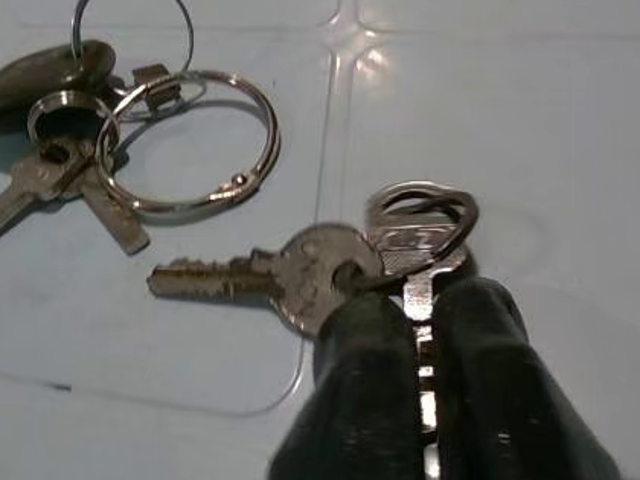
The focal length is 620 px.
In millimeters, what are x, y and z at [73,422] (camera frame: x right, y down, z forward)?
(-42, 31, 107)

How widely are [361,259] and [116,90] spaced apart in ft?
0.25

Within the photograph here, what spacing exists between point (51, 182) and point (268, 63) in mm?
58

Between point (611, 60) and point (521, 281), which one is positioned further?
point (611, 60)

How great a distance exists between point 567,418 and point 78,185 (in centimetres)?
11.1

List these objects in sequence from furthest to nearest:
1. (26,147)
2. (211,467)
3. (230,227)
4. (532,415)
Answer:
(26,147)
(230,227)
(211,467)
(532,415)

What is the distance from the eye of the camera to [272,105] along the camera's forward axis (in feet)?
0.48

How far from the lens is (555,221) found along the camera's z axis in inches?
4.56

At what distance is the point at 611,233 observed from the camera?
112 mm

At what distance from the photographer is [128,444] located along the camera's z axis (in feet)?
0.34

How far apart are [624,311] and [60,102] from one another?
12.0cm

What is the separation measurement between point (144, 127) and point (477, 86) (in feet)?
0.26

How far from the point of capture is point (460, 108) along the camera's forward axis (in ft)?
0.45

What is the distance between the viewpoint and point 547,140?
0.421ft

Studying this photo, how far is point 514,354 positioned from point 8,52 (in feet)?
0.53

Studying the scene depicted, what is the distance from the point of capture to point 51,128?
14.4 cm

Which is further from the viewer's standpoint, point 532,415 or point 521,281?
point 521,281

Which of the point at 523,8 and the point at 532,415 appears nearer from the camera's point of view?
the point at 532,415

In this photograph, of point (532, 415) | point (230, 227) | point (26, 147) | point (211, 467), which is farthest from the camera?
point (26, 147)

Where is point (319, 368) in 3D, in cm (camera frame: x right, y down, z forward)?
(0.0, 2.1, 10.0)

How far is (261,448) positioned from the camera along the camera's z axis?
99mm

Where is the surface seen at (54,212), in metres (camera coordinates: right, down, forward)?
(-0.057, -0.006, 0.139)

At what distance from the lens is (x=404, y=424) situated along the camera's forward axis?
0.07m
